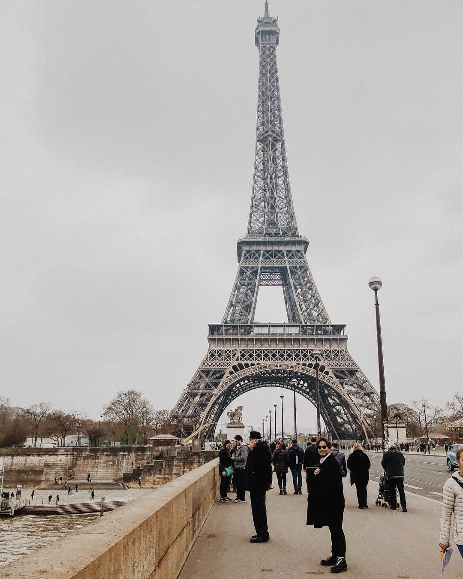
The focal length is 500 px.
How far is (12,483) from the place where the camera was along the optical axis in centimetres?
5994

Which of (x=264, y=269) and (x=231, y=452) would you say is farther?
(x=264, y=269)

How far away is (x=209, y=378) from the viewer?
5869cm

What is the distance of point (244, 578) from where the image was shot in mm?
5633

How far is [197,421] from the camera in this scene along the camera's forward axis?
183 feet

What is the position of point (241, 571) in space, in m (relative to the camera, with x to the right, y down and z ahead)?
(0.11, 3.33, 5.93)

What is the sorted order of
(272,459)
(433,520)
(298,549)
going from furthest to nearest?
(272,459) → (433,520) → (298,549)

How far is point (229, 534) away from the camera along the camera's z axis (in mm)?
8375

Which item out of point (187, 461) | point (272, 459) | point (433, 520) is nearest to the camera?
point (433, 520)

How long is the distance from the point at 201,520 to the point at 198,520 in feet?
2.57

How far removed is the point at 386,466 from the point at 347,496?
3922mm

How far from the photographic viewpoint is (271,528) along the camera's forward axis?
9086 millimetres

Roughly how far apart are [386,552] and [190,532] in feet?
9.19

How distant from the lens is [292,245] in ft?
231

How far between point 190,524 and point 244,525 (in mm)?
2536

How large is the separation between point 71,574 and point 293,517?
896 centimetres

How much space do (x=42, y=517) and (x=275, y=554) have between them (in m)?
41.3

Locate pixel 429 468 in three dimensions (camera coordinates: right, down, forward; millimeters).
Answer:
(10668, 9607, 26953)

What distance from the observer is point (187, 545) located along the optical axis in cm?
675

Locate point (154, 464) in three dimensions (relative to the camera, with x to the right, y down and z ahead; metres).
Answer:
(-7.30, 16.61, 47.50)

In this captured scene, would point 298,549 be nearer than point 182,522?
No

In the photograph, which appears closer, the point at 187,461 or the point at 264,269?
the point at 187,461

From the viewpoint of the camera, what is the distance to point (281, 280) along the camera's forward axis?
7669cm
